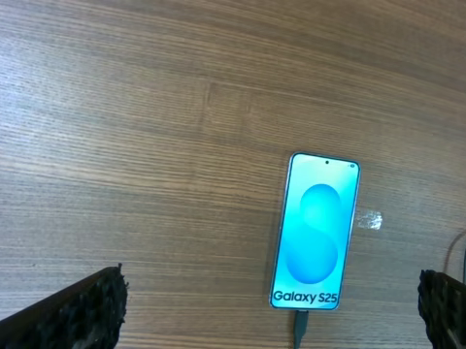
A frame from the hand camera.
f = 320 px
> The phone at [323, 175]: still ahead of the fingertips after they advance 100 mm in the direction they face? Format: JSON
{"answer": true}
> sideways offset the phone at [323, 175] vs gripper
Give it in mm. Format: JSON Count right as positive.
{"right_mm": 43}
